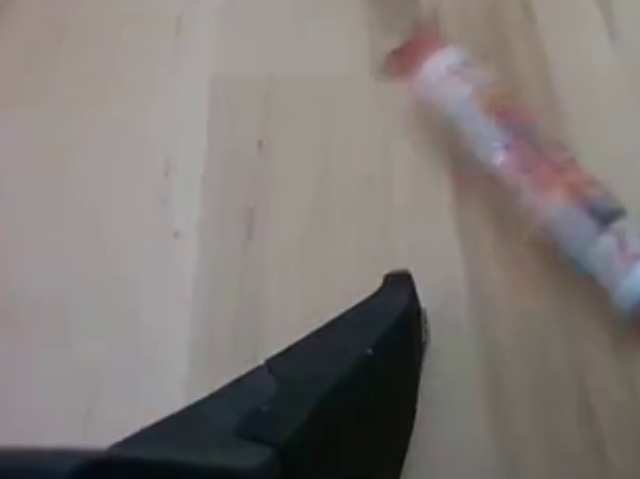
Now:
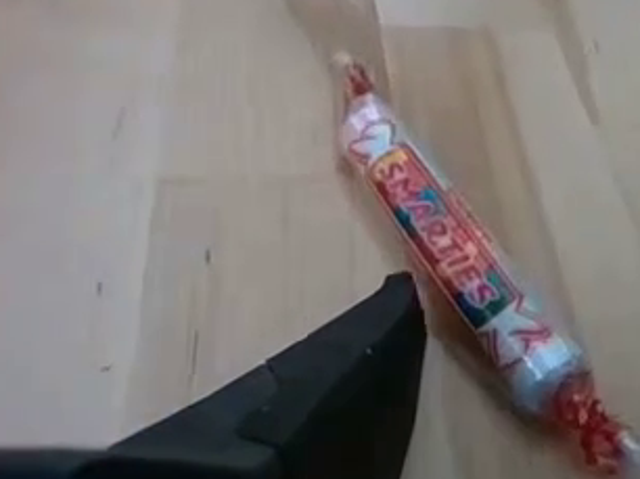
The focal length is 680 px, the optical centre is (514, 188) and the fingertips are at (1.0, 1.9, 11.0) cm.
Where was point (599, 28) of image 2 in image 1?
out of view
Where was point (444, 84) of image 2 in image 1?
[472, 2]
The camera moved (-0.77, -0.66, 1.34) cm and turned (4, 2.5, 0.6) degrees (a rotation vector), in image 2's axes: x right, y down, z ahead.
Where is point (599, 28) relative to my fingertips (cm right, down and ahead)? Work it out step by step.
Same point in image 1: out of view, so can't triangulate
Depth by eye ≈ 17.2 cm
Right of the camera = (x - centre x) · depth / focal length = (599 - 514) · 17.2 / 680 = 2.1 cm
Down from the camera = (y - centre y) · depth / focal length = (28 - 188) · 17.2 / 680 = -4.0 cm
Offset = (right, down, depth) - fingertips = (2.1, -4.0, 17.2) - (1.0, 1.9, 11.0) = (1.1, -5.9, 6.2) cm
Between the fingers? no
